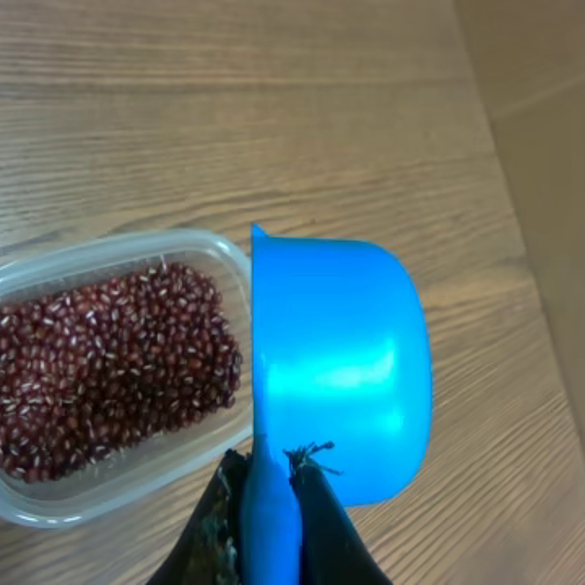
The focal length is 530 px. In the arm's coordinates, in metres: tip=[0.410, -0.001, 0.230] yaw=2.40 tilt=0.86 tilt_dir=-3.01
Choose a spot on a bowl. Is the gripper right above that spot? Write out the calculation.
Bowl: at (52, 504)
Going straight down, the gripper lands at: (34, 423)
Offset right in the picture ≈ 0.003 m
Offset up in the picture ≈ -0.031 m
Picture right, in the arm's axes = (cos(yaw), sin(yaw)) = (cos(2.40), sin(2.40)) = (-0.737, 0.675)
Picture up, in the arm's axes = (-sin(yaw), cos(yaw)) = (-0.675, -0.737)
Move = offset right × picture right + offset up × picture up = 0.003 × (-0.737, 0.675) + (-0.031) × (-0.675, -0.737) = (0.019, 0.025) m
Target = tip + move = (0.410, -0.001) + (0.019, 0.025) = (0.429, 0.024) m
Length of the move = √(0.019² + 0.025²) = 0.031 m
Lined up (within 0.02 m)? 0.031 ≥ 0.02, so no
